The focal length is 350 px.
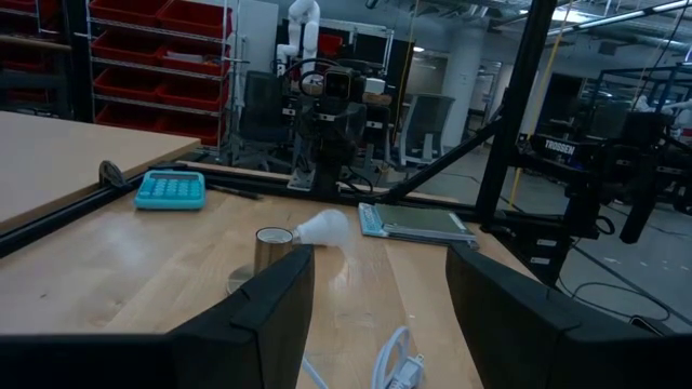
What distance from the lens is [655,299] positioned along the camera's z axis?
2116 millimetres

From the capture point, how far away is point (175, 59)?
2597 millimetres

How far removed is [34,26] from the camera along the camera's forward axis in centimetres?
272.9

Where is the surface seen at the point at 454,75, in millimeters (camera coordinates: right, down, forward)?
(1345, -1563, 4449)

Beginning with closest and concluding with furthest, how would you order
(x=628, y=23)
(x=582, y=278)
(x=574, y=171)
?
1. (x=574, y=171)
2. (x=582, y=278)
3. (x=628, y=23)

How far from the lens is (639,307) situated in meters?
2.01

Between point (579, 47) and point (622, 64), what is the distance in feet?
1.72

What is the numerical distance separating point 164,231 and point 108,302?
0.556ft

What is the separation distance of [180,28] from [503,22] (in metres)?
3.70

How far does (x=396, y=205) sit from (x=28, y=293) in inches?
23.45

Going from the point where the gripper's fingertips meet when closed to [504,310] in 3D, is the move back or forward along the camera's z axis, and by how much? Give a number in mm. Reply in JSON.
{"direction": "back", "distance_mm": 36}

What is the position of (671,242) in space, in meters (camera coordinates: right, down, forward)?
(3.030, 0.422, 3.252)

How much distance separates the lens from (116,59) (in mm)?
2565

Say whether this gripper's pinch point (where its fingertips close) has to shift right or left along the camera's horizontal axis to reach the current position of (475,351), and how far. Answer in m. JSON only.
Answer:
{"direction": "right", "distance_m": 0.022}

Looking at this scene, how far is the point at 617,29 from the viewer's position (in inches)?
151.96

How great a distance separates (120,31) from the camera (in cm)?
259.4

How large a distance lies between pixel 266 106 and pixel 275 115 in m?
0.10

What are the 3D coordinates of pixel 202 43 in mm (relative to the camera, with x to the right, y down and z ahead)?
(-1125, -1184, 2675)

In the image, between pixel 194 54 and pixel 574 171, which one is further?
pixel 194 54

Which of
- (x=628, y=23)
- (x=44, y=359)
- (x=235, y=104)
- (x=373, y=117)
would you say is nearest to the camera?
(x=44, y=359)

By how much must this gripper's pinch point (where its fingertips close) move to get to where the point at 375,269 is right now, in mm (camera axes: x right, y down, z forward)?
(28, 84, 395)

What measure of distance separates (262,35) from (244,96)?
62.3cm

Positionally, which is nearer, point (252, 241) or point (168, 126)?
point (252, 241)

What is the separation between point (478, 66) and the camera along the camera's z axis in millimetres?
4413

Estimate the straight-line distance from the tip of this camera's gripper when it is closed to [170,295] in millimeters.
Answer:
346

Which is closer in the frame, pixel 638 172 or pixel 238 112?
pixel 638 172

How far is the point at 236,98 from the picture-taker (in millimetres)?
3090
